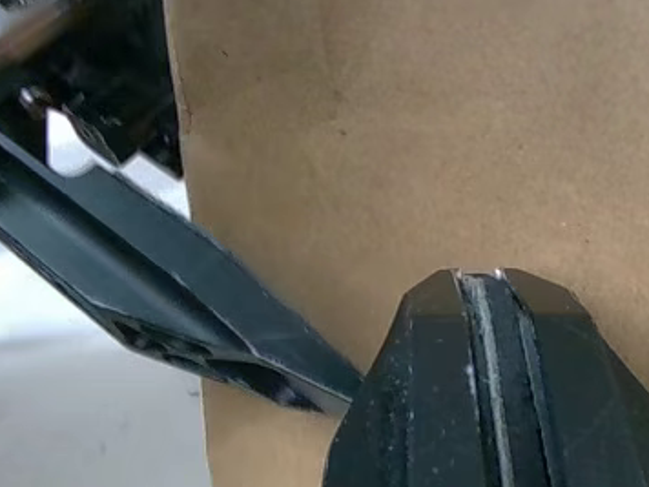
what is distance of the spot at pixel (582, 234) to the camera
I need it in centimetres.
It's 9.0 cm away.
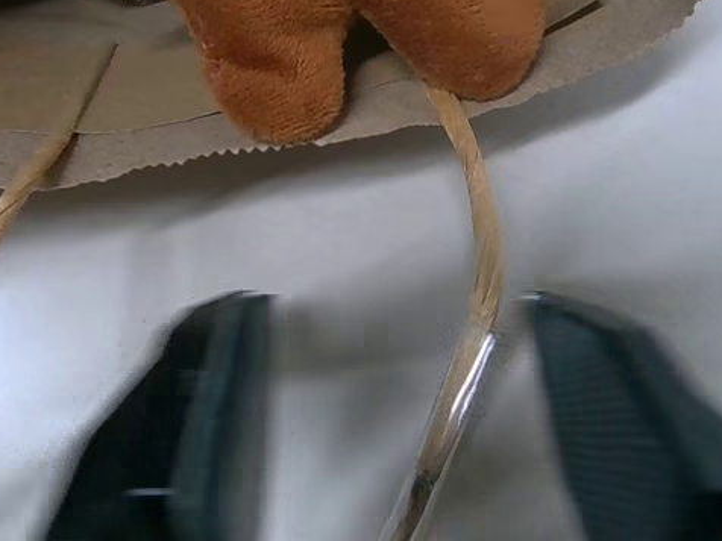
what is distance of the spot at pixel (472, 38) to the camera
I need it in centimetres.
It's 10.8 cm away.
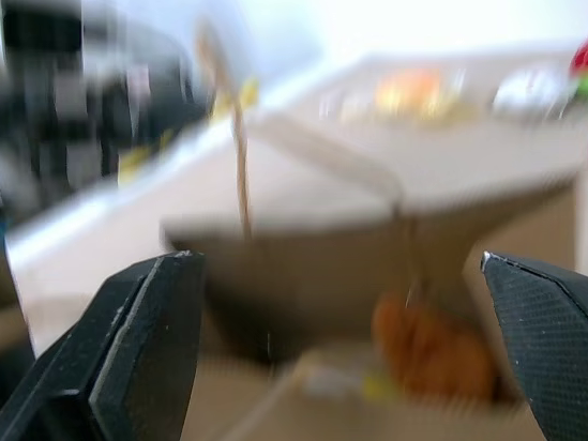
what is distance of the spot at pixel (394, 106) to the camera
I need it in centimetres.
It's 57.6 cm away.
